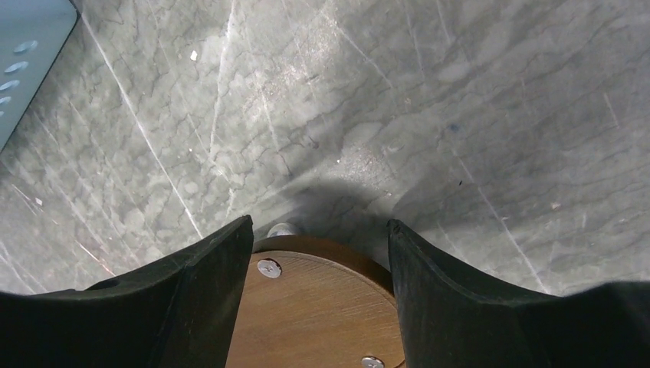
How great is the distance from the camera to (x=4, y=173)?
235 millimetres

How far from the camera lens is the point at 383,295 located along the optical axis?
0.143 m

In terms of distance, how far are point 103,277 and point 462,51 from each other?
318 millimetres

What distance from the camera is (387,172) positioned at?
13.7 centimetres

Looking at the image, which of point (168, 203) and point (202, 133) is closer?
point (202, 133)

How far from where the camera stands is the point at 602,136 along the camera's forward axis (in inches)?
4.14

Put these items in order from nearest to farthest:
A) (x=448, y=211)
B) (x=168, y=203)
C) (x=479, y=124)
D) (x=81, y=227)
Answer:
(x=479, y=124), (x=448, y=211), (x=168, y=203), (x=81, y=227)

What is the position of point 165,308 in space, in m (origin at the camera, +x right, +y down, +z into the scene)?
(-0.036, 0.028, 0.073)

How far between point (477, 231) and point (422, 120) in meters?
0.055

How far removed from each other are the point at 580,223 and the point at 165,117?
182 millimetres

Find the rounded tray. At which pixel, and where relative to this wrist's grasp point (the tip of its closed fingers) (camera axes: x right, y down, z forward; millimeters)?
[314, 307], offset (-2, 42, 11)

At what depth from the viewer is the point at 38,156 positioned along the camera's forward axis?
0.690 feet

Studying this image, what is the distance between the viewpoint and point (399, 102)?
0.120 metres

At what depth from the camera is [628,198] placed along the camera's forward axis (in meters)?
0.113

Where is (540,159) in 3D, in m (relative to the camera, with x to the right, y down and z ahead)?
(0.073, -0.008, 0.115)

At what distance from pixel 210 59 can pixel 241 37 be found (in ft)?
0.060

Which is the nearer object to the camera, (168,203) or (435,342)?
(435,342)

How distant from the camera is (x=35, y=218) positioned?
0.259 meters
